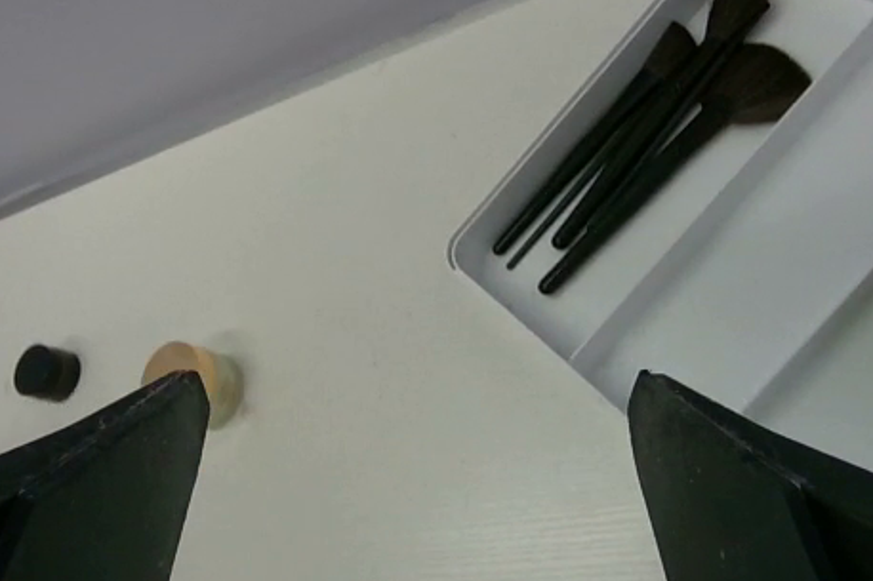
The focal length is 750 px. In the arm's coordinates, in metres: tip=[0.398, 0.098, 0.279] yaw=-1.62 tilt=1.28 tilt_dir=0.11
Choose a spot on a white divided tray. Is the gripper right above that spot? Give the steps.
White divided tray: pixel (772, 284)
Where the gripper would land: (682, 506)
Gap right in the picture ≈ 0.059 m
Gap up in the picture ≈ 0.106 m
Picture right, in the arm's axes = (cos(yaw), sin(yaw)) = (cos(-1.62), sin(-1.62)) = (-0.049, -0.999)
Picture up, in the arm's axes = (-sin(yaw), cos(yaw)) = (0.999, -0.049)
Move = gap right * picture right + gap up * picture up = 0.059 * (-0.049, -0.999) + 0.106 * (0.999, -0.049) = (0.103, -0.064) m
New position = tip + move = (0.398, 0.098) + (0.103, -0.064) = (0.501, 0.034) m
Length of the move = sqrt(0.103^2 + (-0.064)^2) = 0.121 m
Lined up (within 0.02 m)? 0.121 >= 0.02, so no
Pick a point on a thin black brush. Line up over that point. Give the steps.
Thin black brush: pixel (759, 84)
Where the gripper would land: (682, 506)
Gap right in the picture ≈ 0.072 m
Gap up in the picture ≈ 0.217 m
Picture right, in the arm's axes = (cos(yaw), sin(yaw)) = (cos(-1.62), sin(-1.62)) = (-0.049, -0.999)
Picture up, in the arm's axes = (-sin(yaw), cos(yaw)) = (0.999, -0.049)
Move = gap right * picture right + gap up * picture up = 0.072 * (-0.049, -0.999) + 0.217 * (0.999, -0.049) = (0.213, -0.083) m
New position = tip + move = (0.398, 0.098) + (0.213, -0.083) = (0.611, 0.015) m
Length of the move = sqrt(0.213^2 + (-0.083)^2) = 0.229 m
Lined up already (within 0.02 m)? 0.229 >= 0.02, so no
